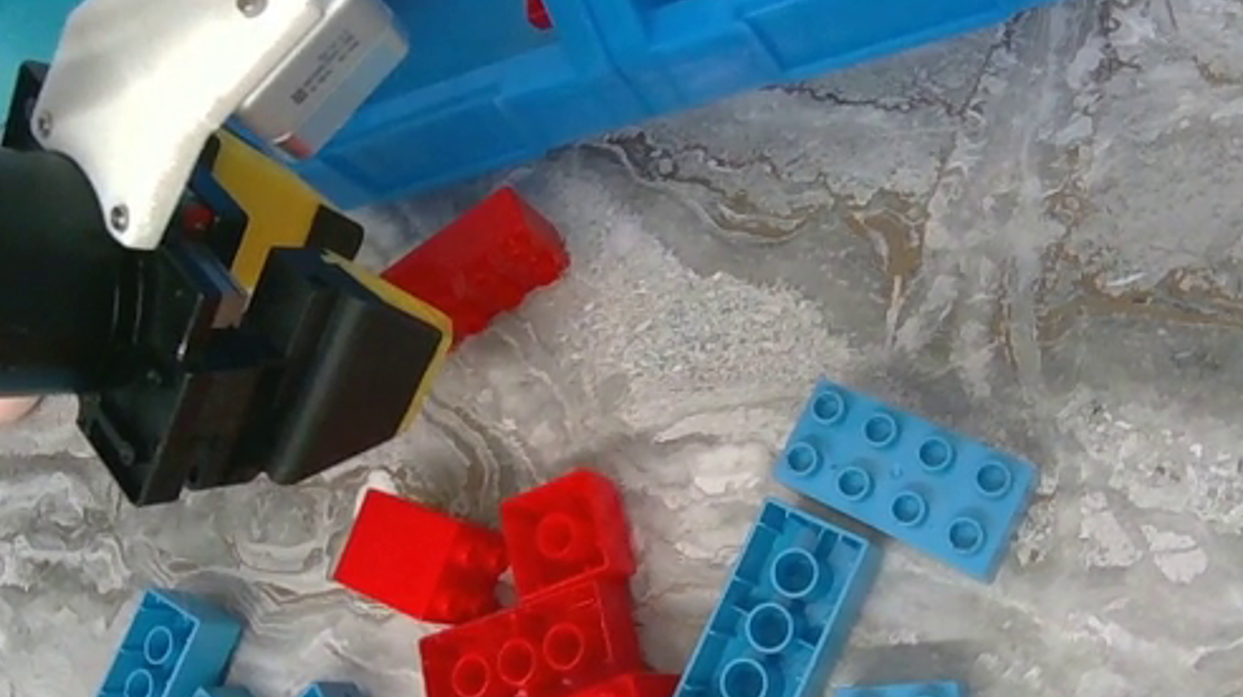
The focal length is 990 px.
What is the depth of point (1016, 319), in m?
0.281
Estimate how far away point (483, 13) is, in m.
0.393
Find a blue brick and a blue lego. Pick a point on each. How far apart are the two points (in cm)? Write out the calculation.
Blue brick: at (905, 476), depth ~ 26.2 cm
Blue lego: at (781, 619), depth ~ 27.2 cm
Gap across the image ~ 5.1 cm
Depth gap = 27.2 - 26.2 = 1.0 cm
Total distance = sqrt(gap across the image**2 + depth gap**2) = sqrt(5.1**2 + 1.0**2) = 5.2 cm
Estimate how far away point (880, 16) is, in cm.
28.0
